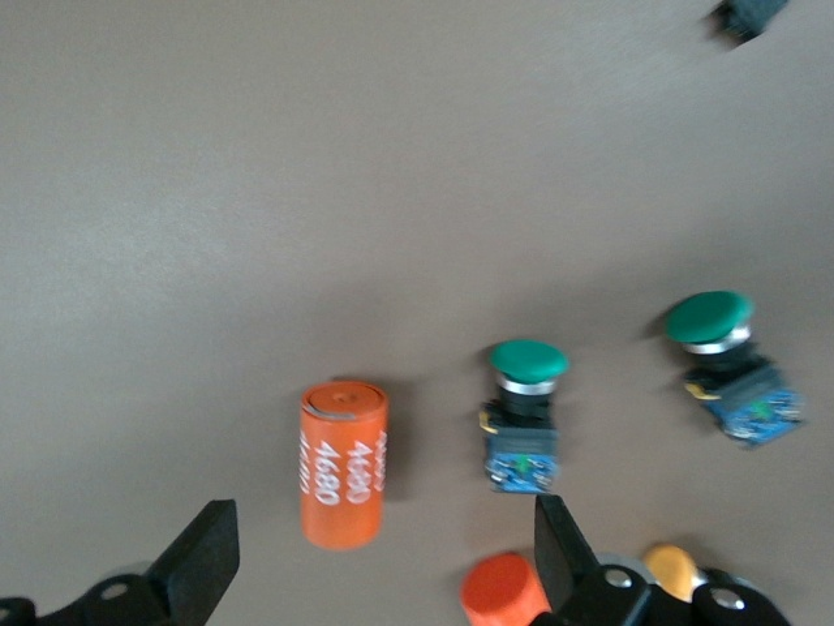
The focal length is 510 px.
1. Left or right of the claw is the cylinder located at (344, 463)? Answer in a sentence.
To line up with the cylinder located at (344, 463), the gripper must shift left.
